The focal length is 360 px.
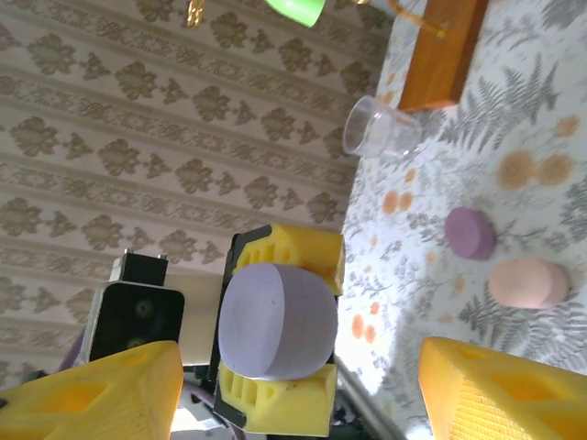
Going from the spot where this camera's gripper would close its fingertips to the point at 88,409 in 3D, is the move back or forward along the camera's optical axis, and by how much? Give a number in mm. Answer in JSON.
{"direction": "back", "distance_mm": 33}

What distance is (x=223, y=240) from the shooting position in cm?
72.0

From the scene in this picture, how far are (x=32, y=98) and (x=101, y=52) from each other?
0.138m

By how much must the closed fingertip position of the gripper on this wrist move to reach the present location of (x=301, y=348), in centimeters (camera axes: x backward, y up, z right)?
(-2.0, -0.5, 0.0)

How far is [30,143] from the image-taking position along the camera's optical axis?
23.84 inches

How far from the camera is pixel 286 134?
0.731 metres

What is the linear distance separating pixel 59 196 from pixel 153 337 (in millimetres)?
579

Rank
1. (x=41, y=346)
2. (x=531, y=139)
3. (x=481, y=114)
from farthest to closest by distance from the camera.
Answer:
(x=41, y=346) > (x=481, y=114) > (x=531, y=139)

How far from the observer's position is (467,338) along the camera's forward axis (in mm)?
365

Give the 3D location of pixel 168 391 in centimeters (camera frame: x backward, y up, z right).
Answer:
(-8.5, -4.1, -3.1)

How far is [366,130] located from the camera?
541mm

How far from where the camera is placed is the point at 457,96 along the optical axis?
1.484 feet

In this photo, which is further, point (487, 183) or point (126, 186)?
point (126, 186)

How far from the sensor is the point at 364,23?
0.747m

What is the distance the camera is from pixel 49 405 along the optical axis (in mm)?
65

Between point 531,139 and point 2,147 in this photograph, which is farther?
point 2,147

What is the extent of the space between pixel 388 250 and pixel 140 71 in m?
0.533

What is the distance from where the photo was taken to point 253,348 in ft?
0.393

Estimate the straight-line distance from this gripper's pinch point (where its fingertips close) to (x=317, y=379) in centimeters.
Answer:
3.9

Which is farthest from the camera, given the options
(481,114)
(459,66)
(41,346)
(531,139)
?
(41,346)

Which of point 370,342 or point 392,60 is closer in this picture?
point 370,342

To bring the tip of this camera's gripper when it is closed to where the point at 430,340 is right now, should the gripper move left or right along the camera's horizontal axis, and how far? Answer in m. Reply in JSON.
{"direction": "right", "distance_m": 0.032}

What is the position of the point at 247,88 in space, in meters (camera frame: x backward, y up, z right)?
(-0.698, 0.256, -0.096)

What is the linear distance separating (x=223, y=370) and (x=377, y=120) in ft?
1.338

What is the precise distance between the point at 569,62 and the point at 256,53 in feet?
1.725

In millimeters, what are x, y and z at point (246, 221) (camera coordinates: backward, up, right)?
(-729, -3, -101)

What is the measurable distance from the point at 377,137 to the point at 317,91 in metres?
0.296
